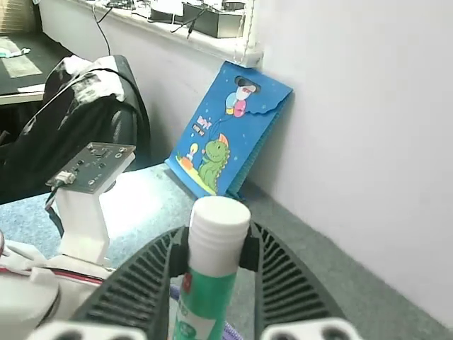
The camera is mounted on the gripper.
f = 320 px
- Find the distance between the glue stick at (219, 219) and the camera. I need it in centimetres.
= 11.5
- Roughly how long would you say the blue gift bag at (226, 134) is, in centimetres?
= 26.4
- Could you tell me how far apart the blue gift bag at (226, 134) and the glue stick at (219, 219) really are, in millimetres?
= 497
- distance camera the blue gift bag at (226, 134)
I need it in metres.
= 0.604
